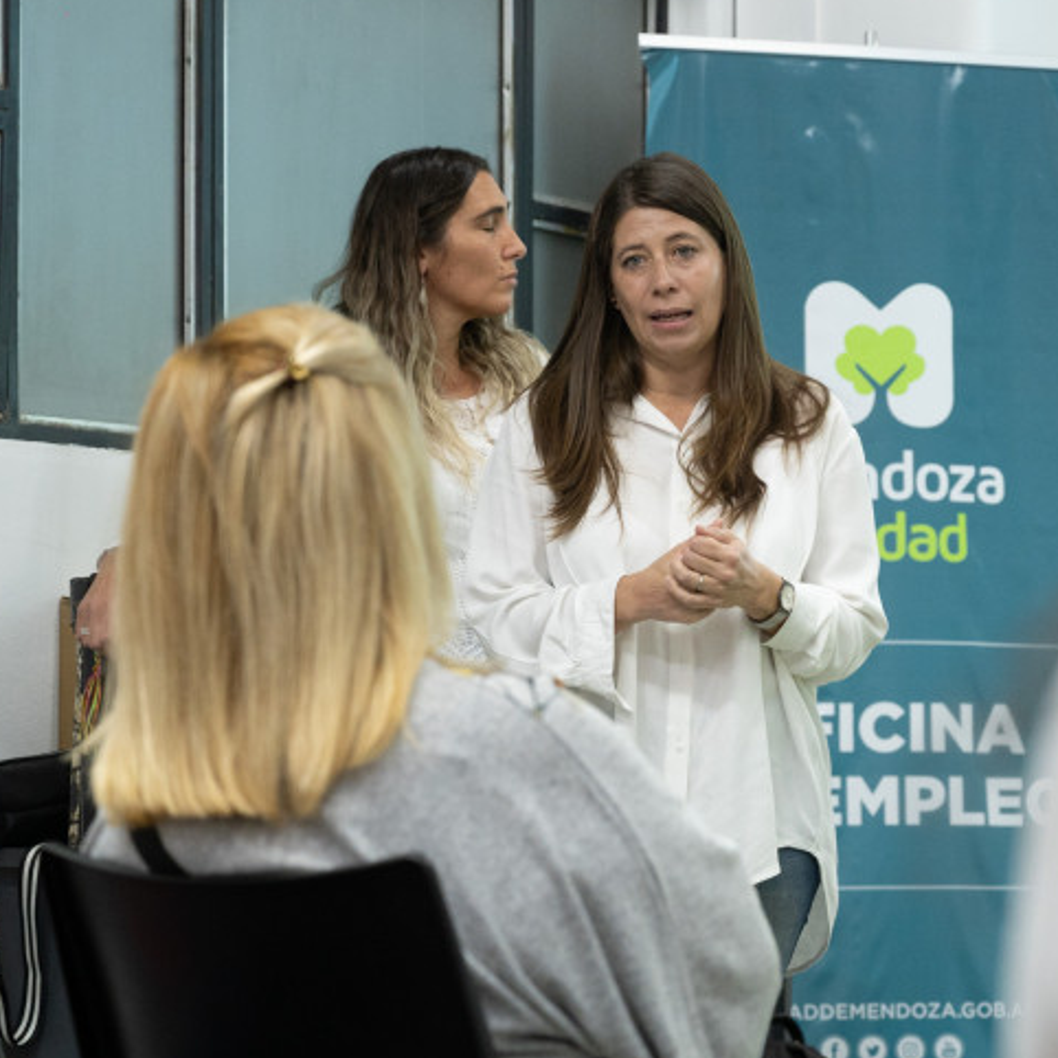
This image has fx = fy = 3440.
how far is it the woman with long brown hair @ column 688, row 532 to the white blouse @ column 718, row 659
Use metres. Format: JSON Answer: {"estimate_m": 0.17}
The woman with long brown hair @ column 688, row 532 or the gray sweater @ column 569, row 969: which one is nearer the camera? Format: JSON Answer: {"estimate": "gray sweater"}
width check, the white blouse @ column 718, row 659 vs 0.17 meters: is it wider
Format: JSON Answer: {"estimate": true}
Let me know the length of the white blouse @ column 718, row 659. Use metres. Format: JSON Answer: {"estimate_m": 0.72}
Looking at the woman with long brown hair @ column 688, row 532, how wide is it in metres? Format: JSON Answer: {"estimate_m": 0.50}
